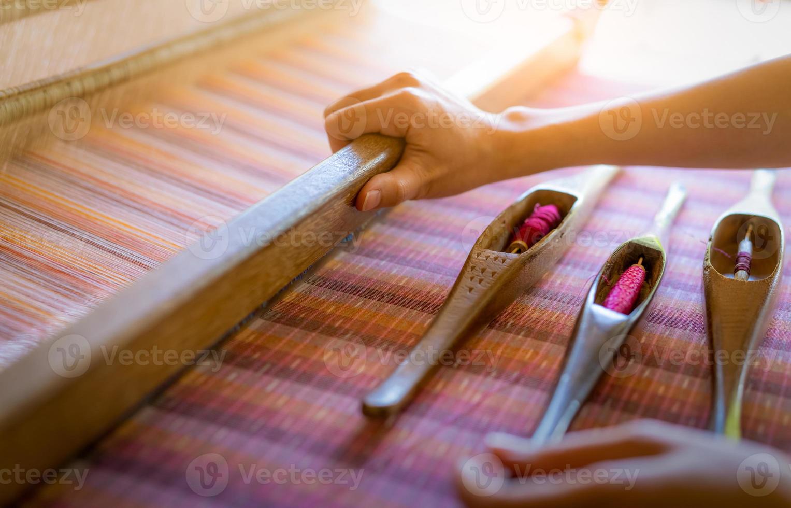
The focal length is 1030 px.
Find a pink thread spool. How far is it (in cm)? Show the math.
Pixel: (627, 290)
Endpoints: (615, 310), (642, 257)
Apparent size = sqrt((642 - 615)**2 + (310 - 257)**2) = 59 px
True size ~ 5.0 cm
Depth = focal length * true size / apparent size = 1030 * 5.0 / 59 = 87.3 cm
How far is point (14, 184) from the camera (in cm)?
101.7
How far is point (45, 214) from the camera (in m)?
0.974
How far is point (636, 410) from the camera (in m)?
0.795
